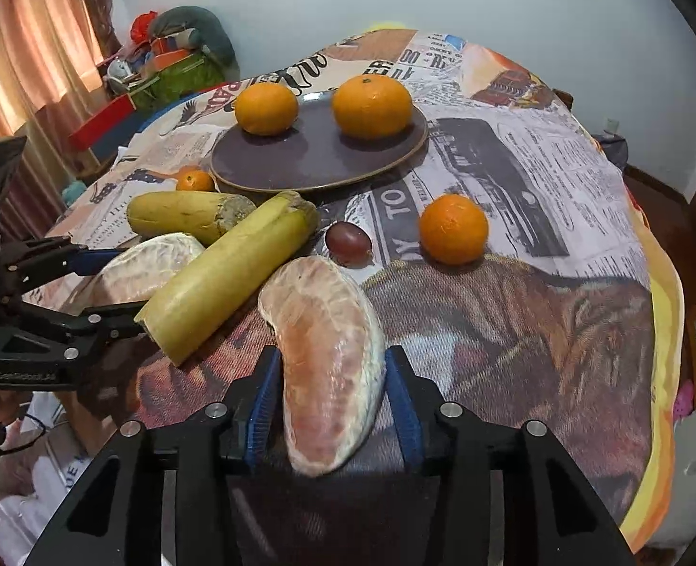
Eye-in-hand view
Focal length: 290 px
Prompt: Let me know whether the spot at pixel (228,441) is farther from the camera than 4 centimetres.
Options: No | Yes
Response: Yes

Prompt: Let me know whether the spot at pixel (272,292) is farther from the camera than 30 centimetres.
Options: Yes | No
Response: No

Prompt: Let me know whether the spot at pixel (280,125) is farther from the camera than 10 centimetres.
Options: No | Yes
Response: Yes

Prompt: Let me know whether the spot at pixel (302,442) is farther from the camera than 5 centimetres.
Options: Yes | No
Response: Yes

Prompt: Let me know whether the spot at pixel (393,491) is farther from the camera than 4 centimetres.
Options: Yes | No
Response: Yes

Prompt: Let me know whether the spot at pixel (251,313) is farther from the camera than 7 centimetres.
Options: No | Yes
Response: Yes

